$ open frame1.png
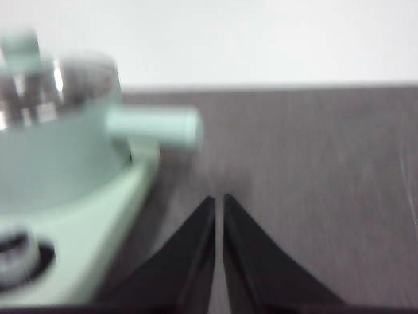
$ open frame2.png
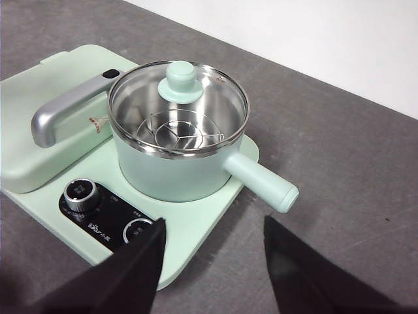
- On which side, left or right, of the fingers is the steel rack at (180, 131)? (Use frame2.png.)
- The answer is left.
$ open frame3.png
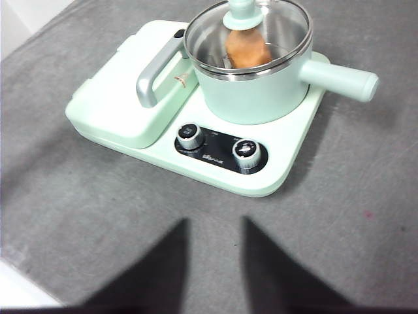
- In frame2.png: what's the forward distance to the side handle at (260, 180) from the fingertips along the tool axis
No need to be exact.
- Roughly 173 mm.
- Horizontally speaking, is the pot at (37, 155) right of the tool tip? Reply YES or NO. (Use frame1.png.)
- NO
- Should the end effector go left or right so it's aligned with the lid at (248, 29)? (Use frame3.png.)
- From what I can see, right.
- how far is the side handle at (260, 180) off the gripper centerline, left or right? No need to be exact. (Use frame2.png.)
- Estimate: 48 mm right.
